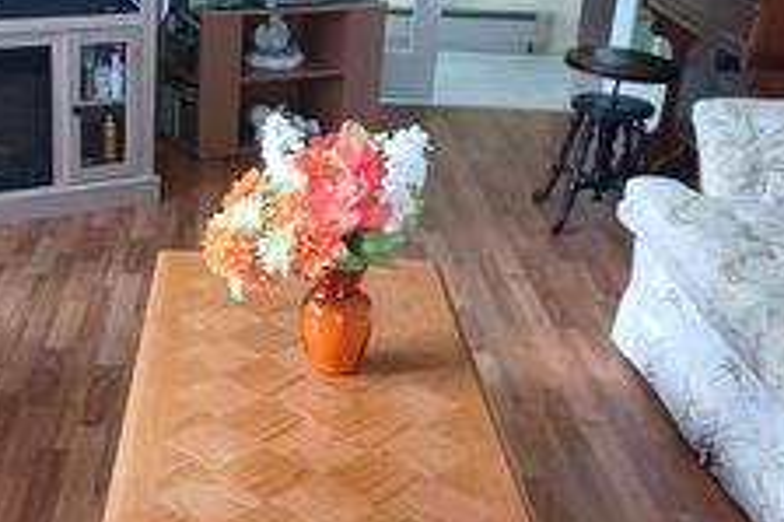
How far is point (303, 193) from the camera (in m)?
1.788
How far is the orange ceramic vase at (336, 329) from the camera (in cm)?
185.3
